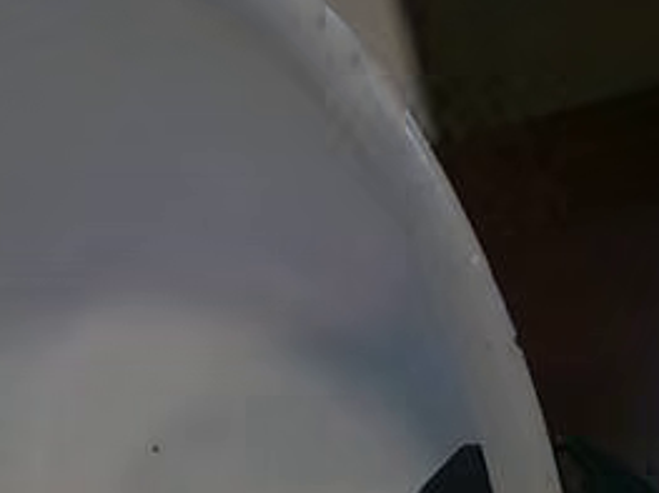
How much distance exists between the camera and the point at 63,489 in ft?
0.469

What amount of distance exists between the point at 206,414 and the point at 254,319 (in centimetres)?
1.6

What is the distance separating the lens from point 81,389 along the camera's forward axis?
142 millimetres

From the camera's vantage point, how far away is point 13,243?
13.6 cm

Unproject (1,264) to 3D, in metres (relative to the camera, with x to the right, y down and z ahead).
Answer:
(-0.043, 0.003, 0.138)

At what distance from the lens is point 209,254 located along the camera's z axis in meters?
0.127

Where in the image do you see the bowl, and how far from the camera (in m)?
(53, 454), 0.143 m

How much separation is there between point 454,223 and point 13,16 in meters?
0.063

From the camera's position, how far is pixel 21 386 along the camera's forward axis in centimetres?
14.4

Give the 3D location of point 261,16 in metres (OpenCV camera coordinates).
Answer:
(-0.005, -0.017, 0.076)

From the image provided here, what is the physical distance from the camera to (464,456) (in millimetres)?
83

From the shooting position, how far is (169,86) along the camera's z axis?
0.111 meters

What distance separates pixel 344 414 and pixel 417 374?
1.4 cm

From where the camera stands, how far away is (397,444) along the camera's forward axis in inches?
4.58
